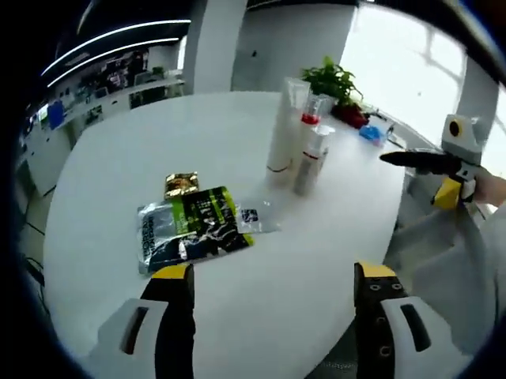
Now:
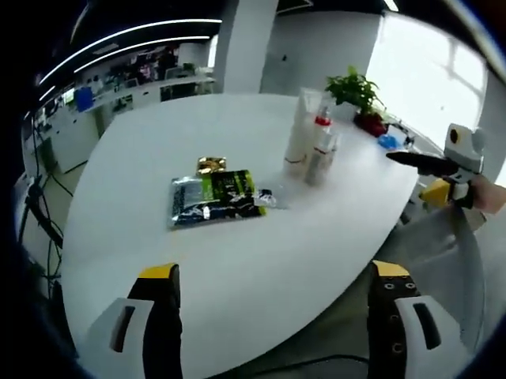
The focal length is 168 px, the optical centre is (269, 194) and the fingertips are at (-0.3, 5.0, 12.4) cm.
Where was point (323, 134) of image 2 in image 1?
[313, 135]
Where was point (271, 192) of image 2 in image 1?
[256, 212]
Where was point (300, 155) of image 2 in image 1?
[286, 162]
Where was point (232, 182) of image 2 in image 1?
[208, 205]
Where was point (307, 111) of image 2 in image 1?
[292, 108]
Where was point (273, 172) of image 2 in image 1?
[255, 184]
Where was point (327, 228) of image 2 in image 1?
[326, 248]
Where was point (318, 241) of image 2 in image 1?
[317, 266]
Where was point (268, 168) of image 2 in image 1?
[249, 181]
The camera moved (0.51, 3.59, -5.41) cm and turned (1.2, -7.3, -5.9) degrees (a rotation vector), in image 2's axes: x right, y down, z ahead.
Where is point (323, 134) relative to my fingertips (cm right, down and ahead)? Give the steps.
In image 1: (313, 135)
Lens distortion: too large to triangulate
Depth by eye ≈ 27.9 cm
Right of the camera ≈ 9.9 cm
Down from the camera ≈ -10.9 cm
Offset = (right, down, depth) - fingertips = (9.9, -10.9, 27.9) - (-0.3, 5.0, 12.4) = (10.2, -15.9, 15.5) cm
Would the fingertips close on that exact spot? no
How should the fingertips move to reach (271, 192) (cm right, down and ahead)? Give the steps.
In image 1: (256, 212)
Lens distortion: small
With the camera's turn undone = (256, 212) rotated by (-1.2, 7.3, 5.9) degrees = (275, 215)
Disparity in y = 215 - 192 = 23 px
Pixels from centre = 215 - 194 = 21 px
Depth = (focal length * move down - pixels from centre * move ahead) / disparity = (168 * 3.59 - 21 * (-5.41)) / 23 = (603.12 - (-113.61)) / 23 = 716.73 / 23 = 31.2 cm
Right of the camera ≈ 0.5 cm
Down from the camera ≈ -0.5 cm
Offset = (right, down, depth) - fingertips = (0.5, -0.5, 31.2) - (-0.3, 5.0, 12.4) = (0.8, -5.5, 18.8) cm
Would the fingertips close on that exact spot? no
